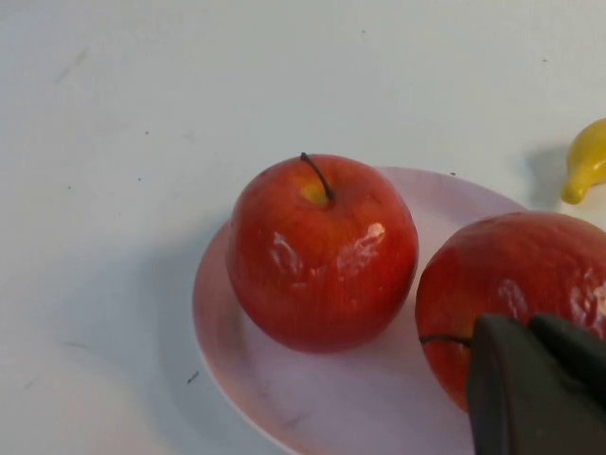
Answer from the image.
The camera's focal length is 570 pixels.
Question: Quick check: how far is the surface at (308, 355) from the surface at (150, 285)? Round it. Tell me briefly.
Answer: approx 3 inches

Question: Please give distance of the surface at (517, 97) from the surface at (581, 88). Round it. Tell me briefly.
Answer: Close to 2 inches.

Question: The surface at (308, 355) and the surface at (517, 97): which is further from the camera? Tell me briefly.
Answer: Probably the surface at (517, 97).

